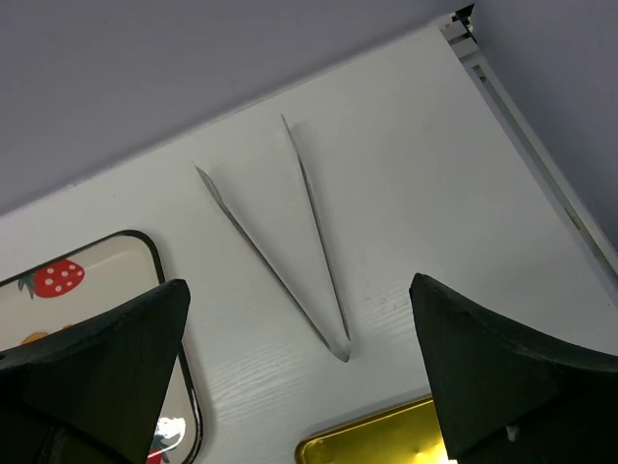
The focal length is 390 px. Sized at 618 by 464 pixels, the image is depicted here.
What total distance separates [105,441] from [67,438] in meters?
0.02

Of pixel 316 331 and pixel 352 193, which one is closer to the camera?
pixel 316 331

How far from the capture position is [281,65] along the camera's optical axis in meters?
0.45

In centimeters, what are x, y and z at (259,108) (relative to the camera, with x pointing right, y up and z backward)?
(-6.0, 15.1, -47.6)

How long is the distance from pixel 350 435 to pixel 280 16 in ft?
1.35

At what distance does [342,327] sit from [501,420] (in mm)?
314

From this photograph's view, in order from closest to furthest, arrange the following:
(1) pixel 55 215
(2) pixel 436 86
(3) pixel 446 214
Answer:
(3) pixel 446 214 → (2) pixel 436 86 → (1) pixel 55 215

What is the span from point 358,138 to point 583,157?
9.10 inches

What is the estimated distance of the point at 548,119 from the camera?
414 millimetres

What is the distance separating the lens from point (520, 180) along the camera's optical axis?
0.40 m

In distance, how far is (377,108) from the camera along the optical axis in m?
0.45

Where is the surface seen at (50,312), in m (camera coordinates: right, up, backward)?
(-0.297, -0.092, -0.442)

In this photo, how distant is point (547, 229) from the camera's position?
0.38 meters

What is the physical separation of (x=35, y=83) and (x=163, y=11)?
136mm

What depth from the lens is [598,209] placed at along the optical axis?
1.263 ft

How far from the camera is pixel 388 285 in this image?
15.43 inches

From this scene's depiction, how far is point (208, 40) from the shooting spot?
382 millimetres

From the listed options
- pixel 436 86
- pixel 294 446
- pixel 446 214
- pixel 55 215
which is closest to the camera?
pixel 294 446

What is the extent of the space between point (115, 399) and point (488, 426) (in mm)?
88

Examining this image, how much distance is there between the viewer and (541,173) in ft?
1.32

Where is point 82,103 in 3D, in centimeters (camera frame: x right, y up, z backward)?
(-23.0, 13.0, -39.3)

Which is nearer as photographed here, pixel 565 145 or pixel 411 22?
pixel 565 145
